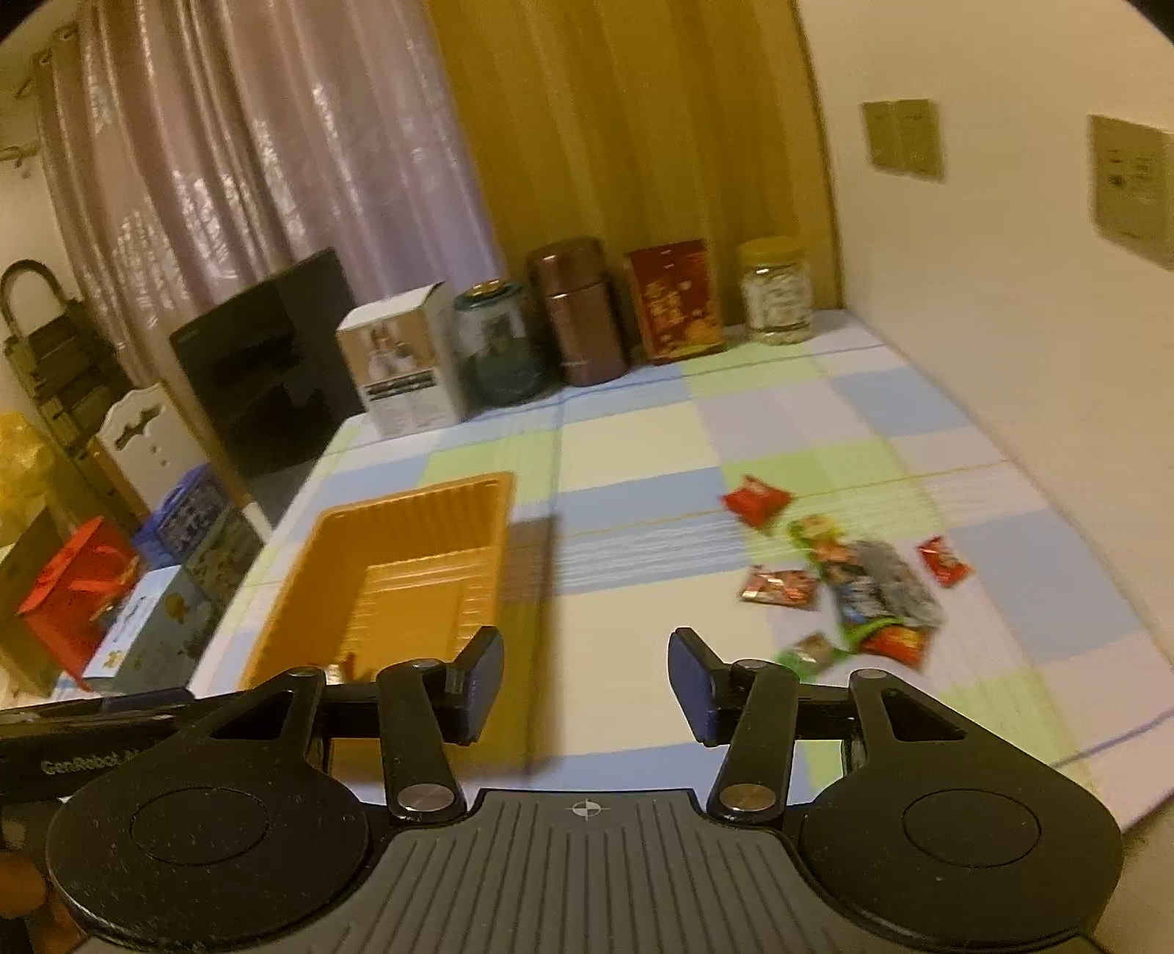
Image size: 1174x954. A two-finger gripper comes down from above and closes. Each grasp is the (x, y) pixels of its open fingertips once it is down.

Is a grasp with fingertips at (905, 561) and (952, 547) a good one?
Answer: Yes

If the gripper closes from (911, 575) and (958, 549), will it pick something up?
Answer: Yes

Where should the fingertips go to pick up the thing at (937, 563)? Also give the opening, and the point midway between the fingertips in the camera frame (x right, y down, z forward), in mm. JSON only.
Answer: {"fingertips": [[918, 578], [966, 552]], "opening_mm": 55, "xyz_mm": [276, 43, 355]}

